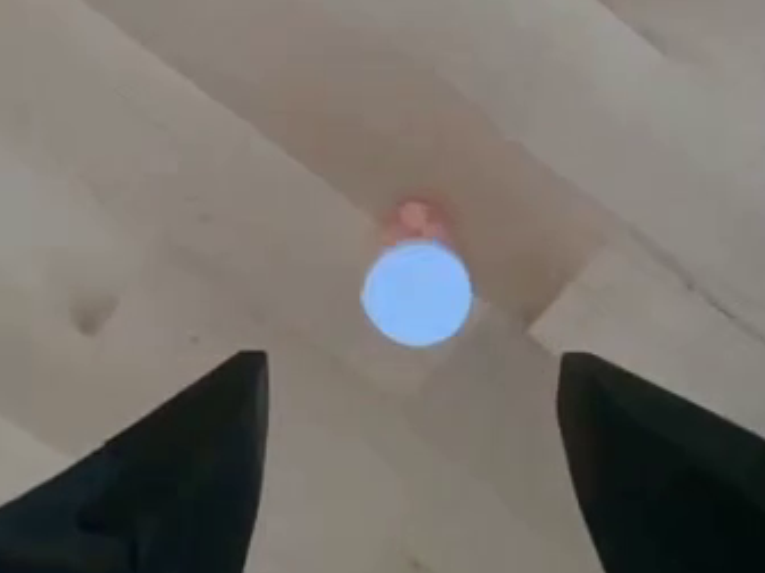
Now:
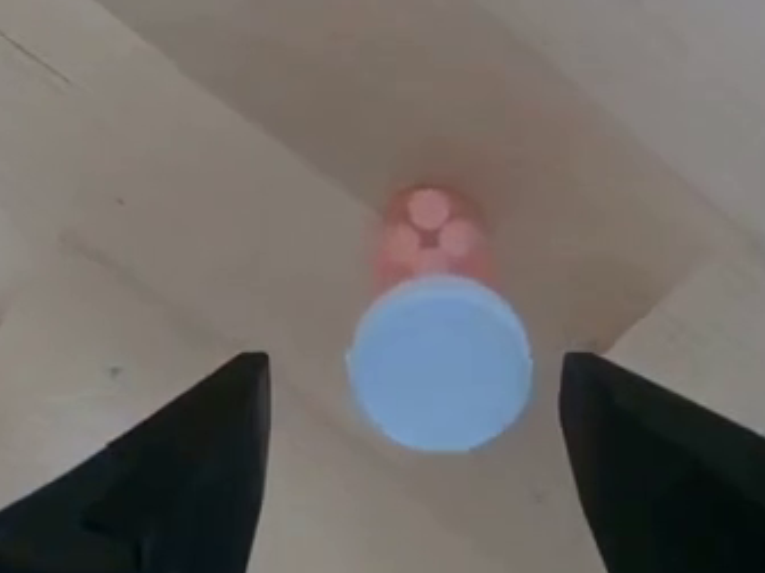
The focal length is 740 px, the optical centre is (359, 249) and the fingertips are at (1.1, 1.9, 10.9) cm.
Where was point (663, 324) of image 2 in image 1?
[580, 292]
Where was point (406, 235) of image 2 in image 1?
[398, 230]
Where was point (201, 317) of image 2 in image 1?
[256, 297]
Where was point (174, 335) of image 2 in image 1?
[237, 311]
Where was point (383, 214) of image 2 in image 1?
[382, 222]
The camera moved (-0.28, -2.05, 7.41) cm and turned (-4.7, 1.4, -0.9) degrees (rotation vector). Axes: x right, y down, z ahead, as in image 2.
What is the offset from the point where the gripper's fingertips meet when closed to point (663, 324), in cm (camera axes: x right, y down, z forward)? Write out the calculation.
Same point in image 1: (580, 292)
Lens distortion: small
Corrected for the turn = (580, 292) rotated by (4.7, -1.4, 0.9) degrees = (560, 234)
Parallax in x = 560 - 663 = -103 px
Pixels from centre = 560 - 359 = 201 px
Depth = (focal length * move right - pixels from centre * move ahead) / parallax = (740 * (-0.28) - 201 * 7.41) / (-103) = (-207.2 - 1489.41) / (-103) = -1696.61 / (-103) = 16.5 cm
Right of the camera = (x - centre x) * depth / focal length = (663 - 359) * 16.5 / 740 = 6.8 cm
Down from the camera = (y - centre y) * depth / focal length = (324 - 249) * 16.5 / 740 = 1.7 cm
Offset = (right, down, depth) - fingertips = (6.8, 1.7, 16.5) - (1.1, 1.9, 10.9) = (5.7, -0.2, 5.6) cm
Between the fingers? no
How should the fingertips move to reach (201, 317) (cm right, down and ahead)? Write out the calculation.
Same point in image 1: (256, 297)
Lens distortion: small
Corrected for the turn = (256, 297) rotated by (4.7, -1.4, 0.9) degrees = (237, 235)
Parallax in y = 235 - 317 = -82 px
Pixels from centre = 235 - 249 = -14 px
Depth = (focal length * move down - pixels from centre * move ahead) / parallax = (740 * (-2.05) - (-14) * 7.41) / (-82) = (-1517 - (-103.74)) / (-82) = -1413.26 / (-82) = 17.2 cm
Right of the camera = (x - centre x) * depth / focal length = (201 - 359) * 17.2 / 740 = -3.7 cm
Down from the camera = (y - centre y) * depth / focal length = (317 - 249) * 17.2 / 740 = 1.6 cm
Offset = (right, down, depth) - fingertips = (-3.7, 1.6, 17.2) - (1.1, 1.9, 10.9) = (-4.8, -0.3, 6.3) cm
Between the fingers? no
